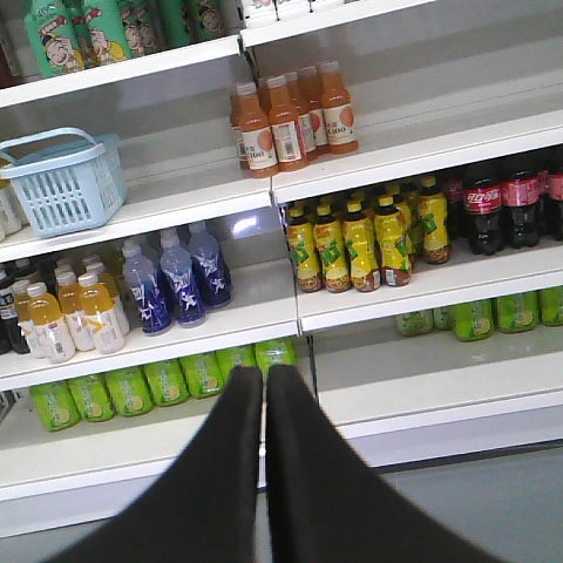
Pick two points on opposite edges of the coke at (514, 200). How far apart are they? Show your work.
Real span ~ 7.3 cm
Endpoints: (502, 200), (537, 200)
Span in pixels = 537 - 502 = 35 px
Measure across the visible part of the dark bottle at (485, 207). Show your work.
Real span ~ 7.4 cm
Endpoints: (465, 209), (500, 207)
Span in pixels = sqrt((500 - 465)**2 + (209 - 207)**2) = 35 px
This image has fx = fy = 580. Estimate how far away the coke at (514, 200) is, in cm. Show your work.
Distance from the camera = focal length * real span / span in pixels = 580 * 7.3 / 35 = 121.0 cm
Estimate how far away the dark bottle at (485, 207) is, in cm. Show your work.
Distance from the camera = focal length * real span / span in pixels = 580 * 7.4 / 35 = 122.6 cm
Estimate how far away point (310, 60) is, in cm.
140.1
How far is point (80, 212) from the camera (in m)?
1.160
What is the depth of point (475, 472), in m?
1.278
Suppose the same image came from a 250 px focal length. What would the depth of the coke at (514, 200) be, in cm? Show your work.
Distance from the camera = focal length * real span / span in pixels = 250 * 7.3 / 35 = 52.1 cm
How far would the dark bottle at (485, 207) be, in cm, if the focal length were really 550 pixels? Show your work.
Distance from the camera = focal length * real span / span in pixels = 550 * 7.4 / 35 = 116.3 cm
